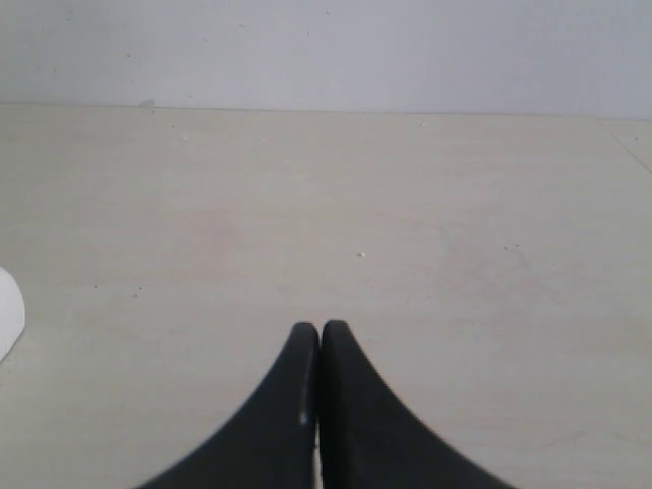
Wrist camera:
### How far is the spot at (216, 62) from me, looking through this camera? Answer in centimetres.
63.6 centimetres

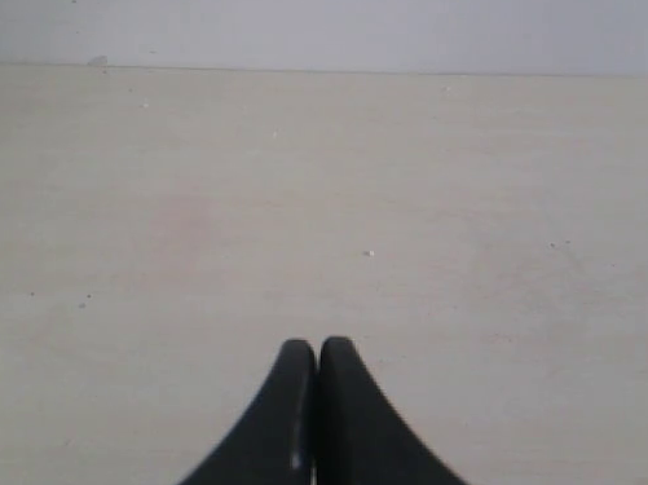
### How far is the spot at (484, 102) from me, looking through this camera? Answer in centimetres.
63.2 centimetres

